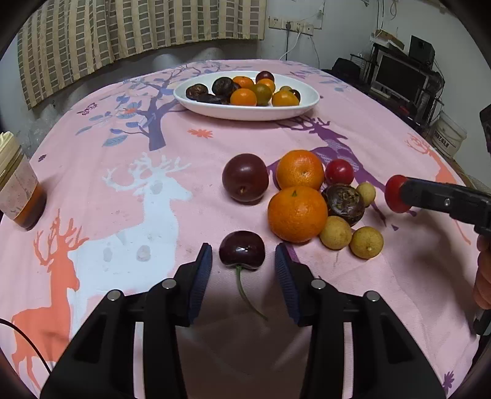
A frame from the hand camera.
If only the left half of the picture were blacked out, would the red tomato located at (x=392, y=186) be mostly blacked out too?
no
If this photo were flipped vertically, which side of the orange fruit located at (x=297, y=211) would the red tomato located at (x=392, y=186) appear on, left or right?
right
